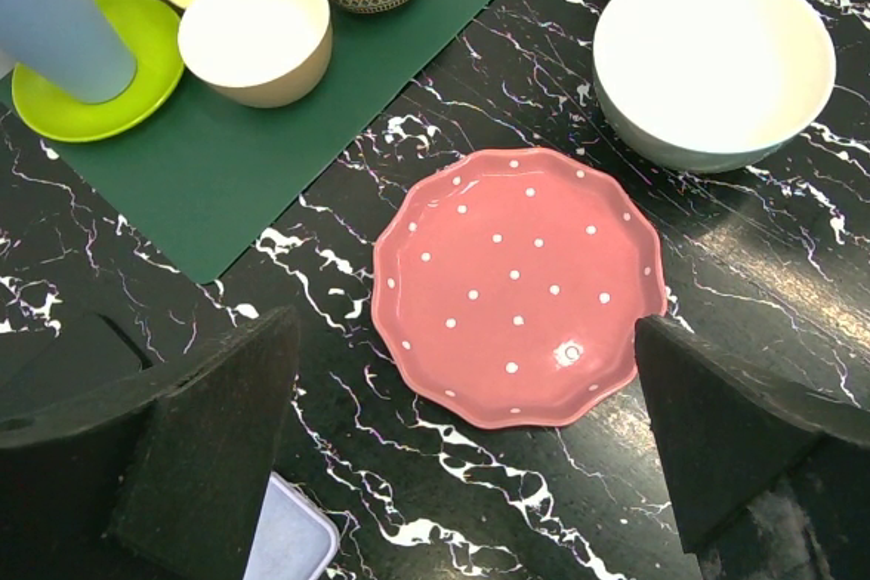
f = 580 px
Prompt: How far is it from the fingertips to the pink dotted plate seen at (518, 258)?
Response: roughly 0.257 meters

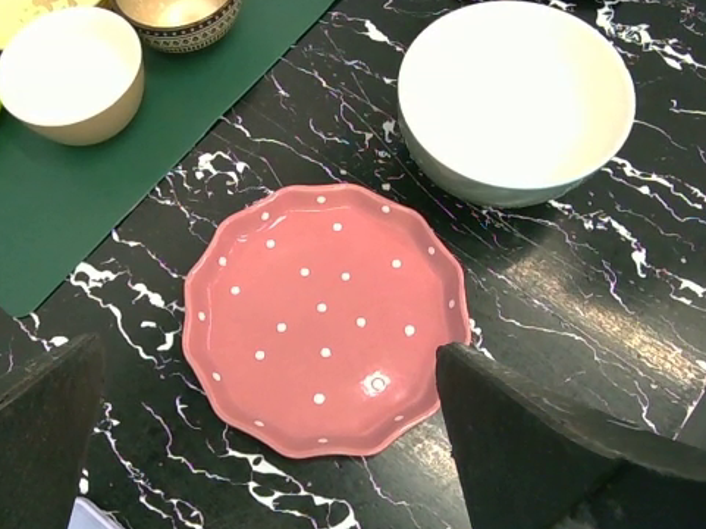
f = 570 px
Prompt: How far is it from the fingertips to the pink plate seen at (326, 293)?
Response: roughly 0.264 meters

